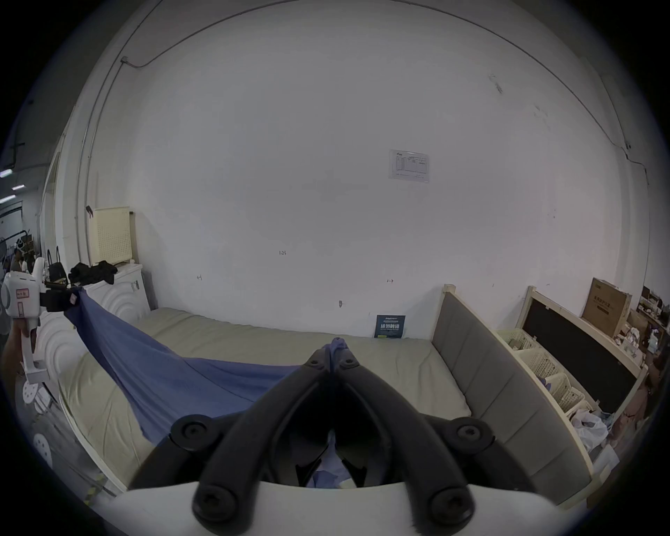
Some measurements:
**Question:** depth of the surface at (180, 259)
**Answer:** ~116.7 centimeters

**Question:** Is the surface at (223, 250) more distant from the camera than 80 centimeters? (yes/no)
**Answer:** Yes

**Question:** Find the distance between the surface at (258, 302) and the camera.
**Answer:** ~118.9 centimeters

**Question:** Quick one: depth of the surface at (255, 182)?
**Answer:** ~100.3 centimeters

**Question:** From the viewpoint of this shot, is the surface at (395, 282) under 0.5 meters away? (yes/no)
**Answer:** No

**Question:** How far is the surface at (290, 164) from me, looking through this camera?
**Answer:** ~96.6 centimeters

